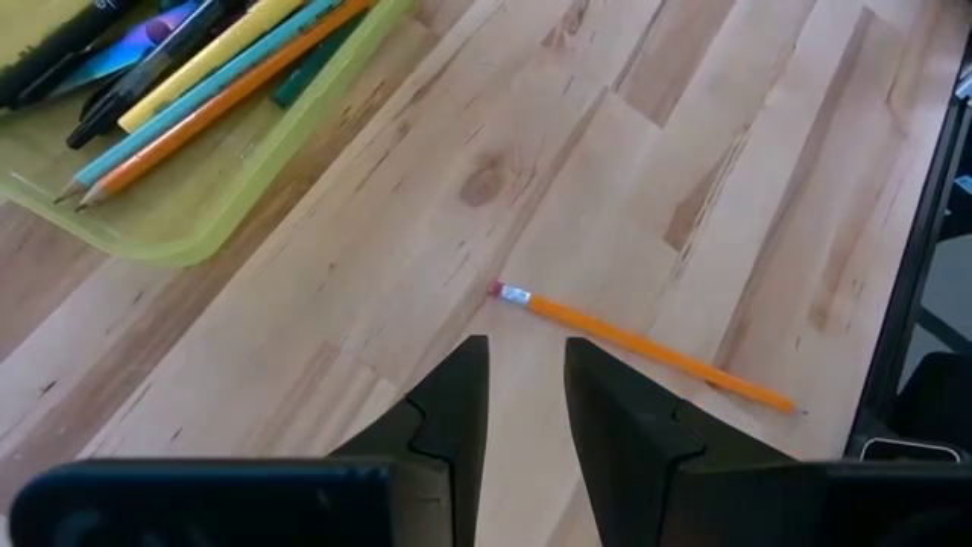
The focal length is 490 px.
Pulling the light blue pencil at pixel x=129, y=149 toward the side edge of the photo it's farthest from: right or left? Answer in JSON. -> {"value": "right"}
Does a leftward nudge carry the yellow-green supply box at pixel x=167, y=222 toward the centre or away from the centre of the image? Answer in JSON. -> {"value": "away from the centre"}
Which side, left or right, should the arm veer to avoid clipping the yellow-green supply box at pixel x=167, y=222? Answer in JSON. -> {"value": "right"}
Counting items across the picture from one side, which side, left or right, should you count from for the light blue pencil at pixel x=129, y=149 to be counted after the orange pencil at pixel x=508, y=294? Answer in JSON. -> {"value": "right"}
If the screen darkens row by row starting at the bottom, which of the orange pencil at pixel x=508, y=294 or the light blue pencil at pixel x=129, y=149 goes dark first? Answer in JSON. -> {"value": "the orange pencil"}
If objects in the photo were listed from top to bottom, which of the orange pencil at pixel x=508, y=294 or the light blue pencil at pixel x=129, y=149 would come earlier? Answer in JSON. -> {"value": "the light blue pencil"}
